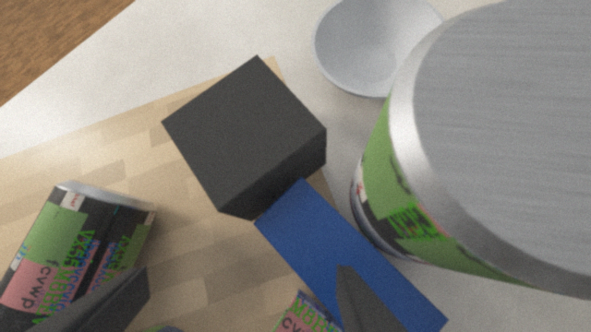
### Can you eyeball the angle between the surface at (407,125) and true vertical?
45 degrees

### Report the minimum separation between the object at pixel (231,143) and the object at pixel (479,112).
2.0 cm

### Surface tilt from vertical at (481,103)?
90 degrees

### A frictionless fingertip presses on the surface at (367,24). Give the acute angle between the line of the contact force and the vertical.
35 degrees

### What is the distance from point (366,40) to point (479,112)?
16.4 cm

